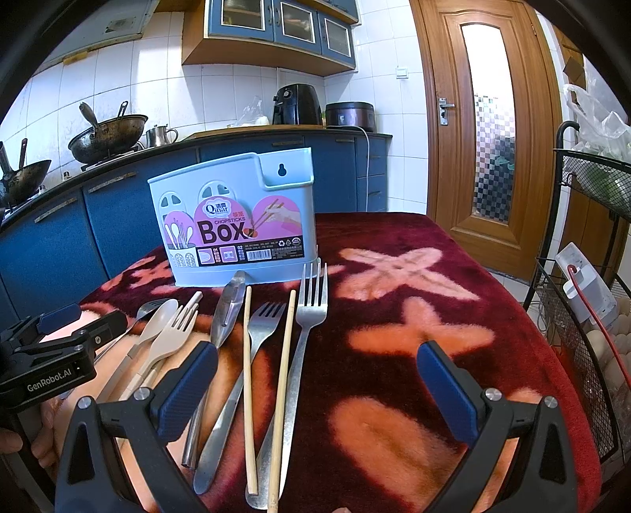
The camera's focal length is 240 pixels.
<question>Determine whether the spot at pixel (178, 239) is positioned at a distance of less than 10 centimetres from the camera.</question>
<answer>no</answer>
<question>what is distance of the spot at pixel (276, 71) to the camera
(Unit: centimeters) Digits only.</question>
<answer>113.8</answer>
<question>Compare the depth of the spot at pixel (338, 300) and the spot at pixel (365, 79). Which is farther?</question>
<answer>spot at pixel (365, 79)</answer>
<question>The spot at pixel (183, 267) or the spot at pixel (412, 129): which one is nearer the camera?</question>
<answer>spot at pixel (183, 267)</answer>
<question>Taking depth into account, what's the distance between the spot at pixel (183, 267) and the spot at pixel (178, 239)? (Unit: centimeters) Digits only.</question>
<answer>3.7</answer>
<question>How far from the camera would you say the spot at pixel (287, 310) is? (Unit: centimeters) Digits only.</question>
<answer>20.6</answer>
